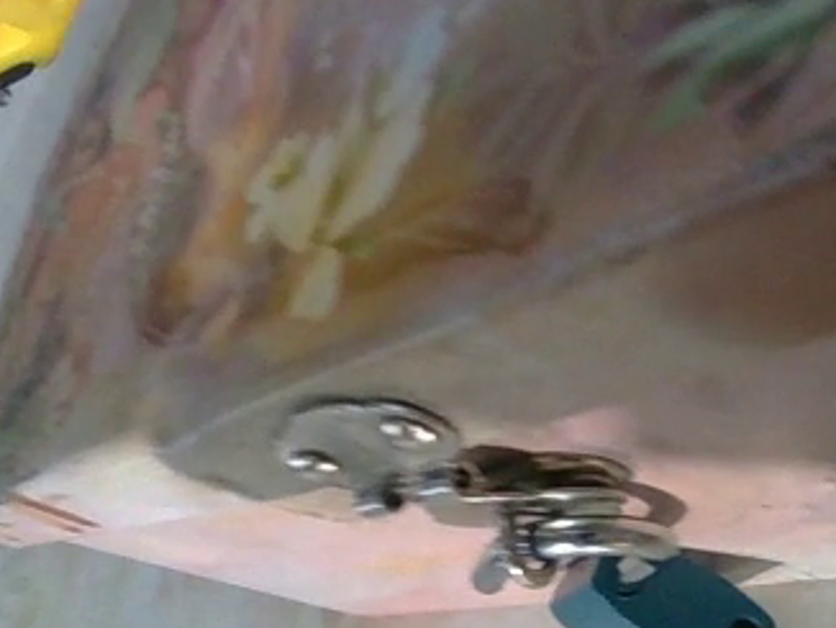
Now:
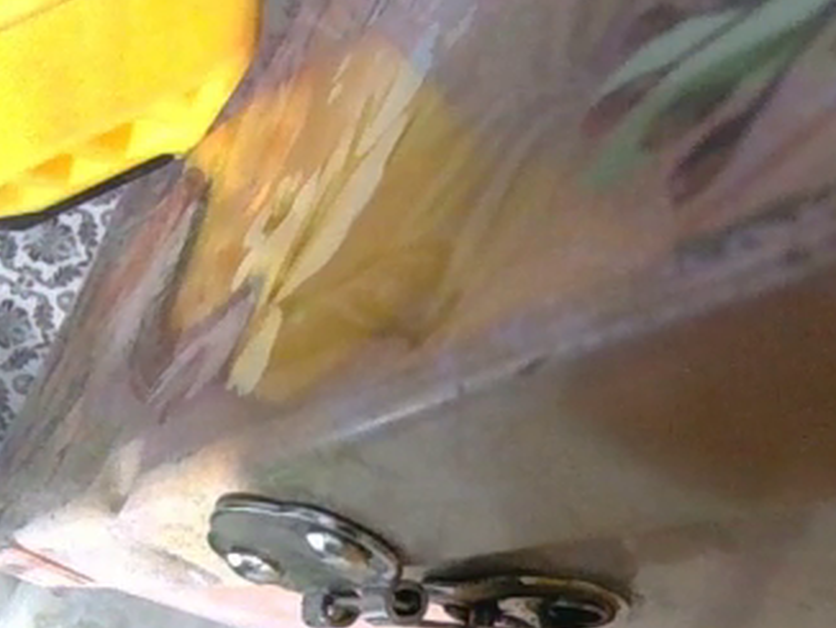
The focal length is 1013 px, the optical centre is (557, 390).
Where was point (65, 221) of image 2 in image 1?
out of view
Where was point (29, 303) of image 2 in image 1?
out of view
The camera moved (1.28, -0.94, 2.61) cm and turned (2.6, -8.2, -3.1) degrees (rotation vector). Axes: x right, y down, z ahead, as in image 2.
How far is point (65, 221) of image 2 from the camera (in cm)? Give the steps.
In image 1: out of view, so can't triangulate
Estimated depth ≈ 64.0 cm
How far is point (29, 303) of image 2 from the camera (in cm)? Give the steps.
In image 1: out of view, so can't triangulate
Estimated depth ≈ 63.8 cm
